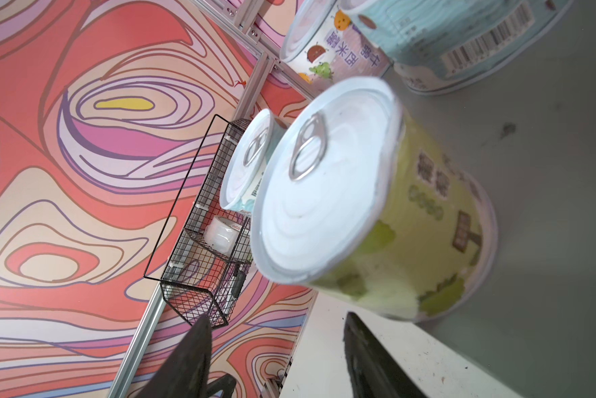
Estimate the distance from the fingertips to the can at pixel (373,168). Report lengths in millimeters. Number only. 72
